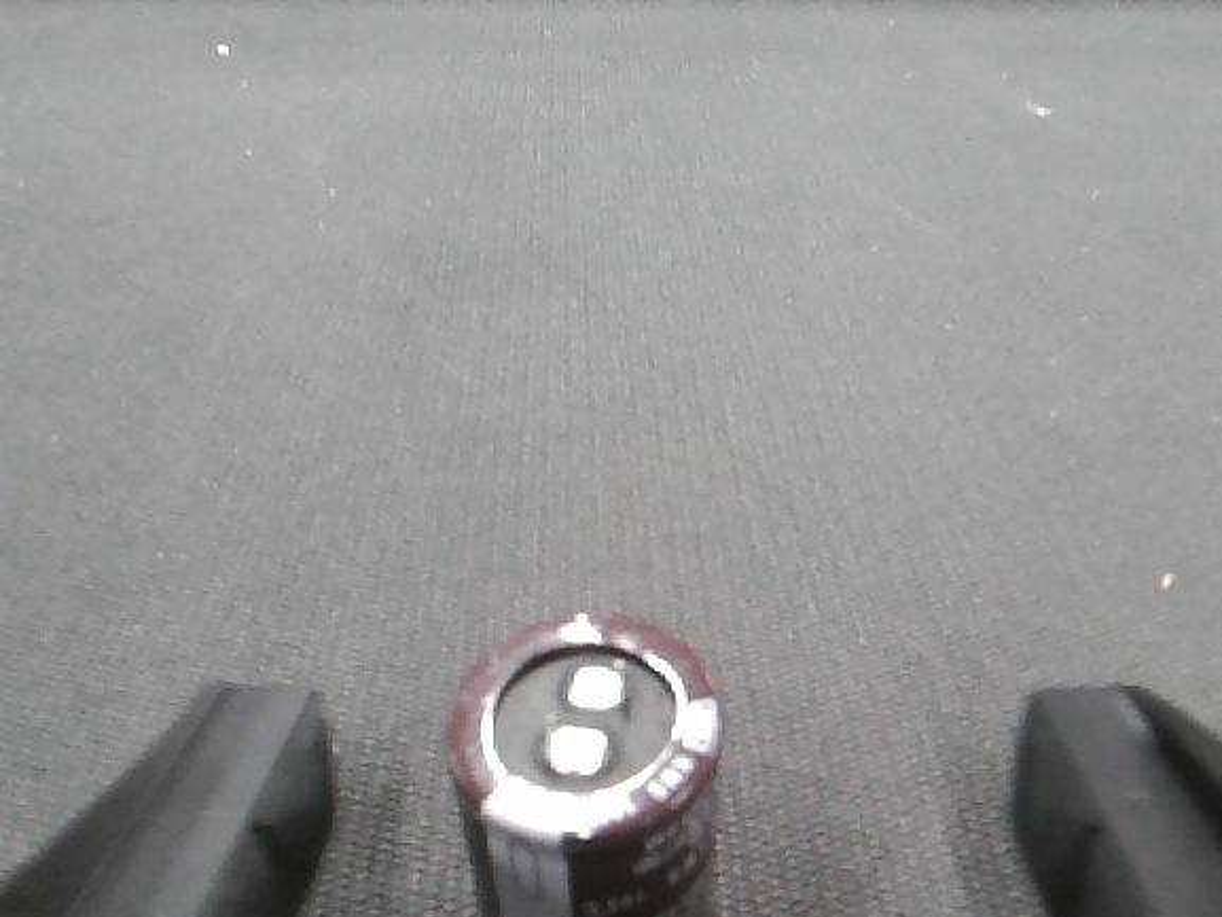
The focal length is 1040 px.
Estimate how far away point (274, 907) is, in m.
0.087
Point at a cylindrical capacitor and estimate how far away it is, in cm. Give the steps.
Location: (585, 725)
Opposite edges: (462, 815), (712, 815)
Size in the image = 712 − 462 = 250 px
Actual size ≈ 2.5 cm
Distance = focal length × actual size / size in the image = 1040 × 2.5 / 250 = 10.4 cm
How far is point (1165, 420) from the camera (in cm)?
23.0
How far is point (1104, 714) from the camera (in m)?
0.096
